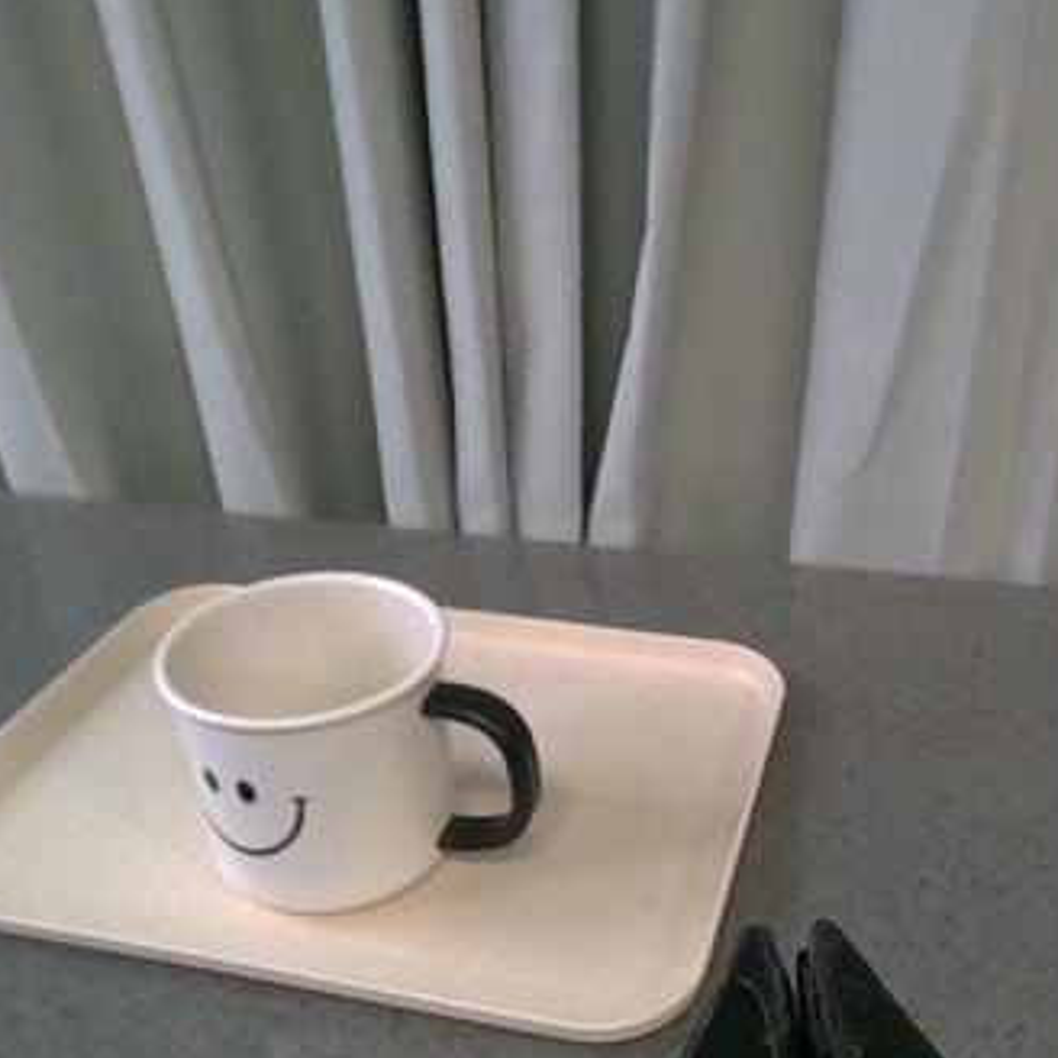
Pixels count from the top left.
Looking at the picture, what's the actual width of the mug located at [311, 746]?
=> approximately 3.7 in
